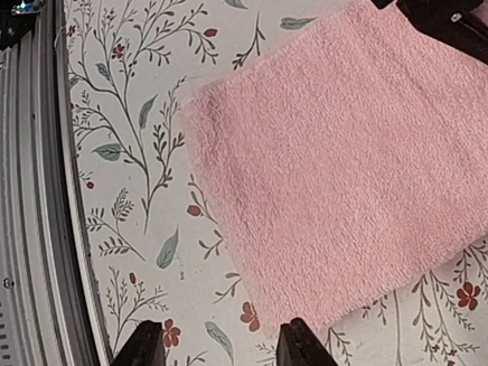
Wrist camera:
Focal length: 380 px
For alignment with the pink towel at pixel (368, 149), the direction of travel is right.
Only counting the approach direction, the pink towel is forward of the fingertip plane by 0.113 m.
